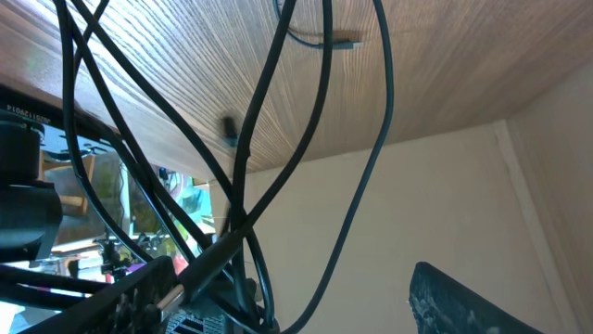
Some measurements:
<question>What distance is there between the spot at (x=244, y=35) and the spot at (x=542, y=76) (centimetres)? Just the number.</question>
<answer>51.4</answer>
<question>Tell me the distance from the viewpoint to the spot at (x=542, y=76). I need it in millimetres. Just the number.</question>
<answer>503</answer>
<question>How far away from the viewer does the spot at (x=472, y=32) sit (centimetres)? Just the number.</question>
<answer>34.8</answer>
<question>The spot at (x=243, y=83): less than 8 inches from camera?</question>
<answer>No</answer>
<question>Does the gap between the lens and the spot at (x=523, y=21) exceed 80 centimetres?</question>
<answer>No</answer>
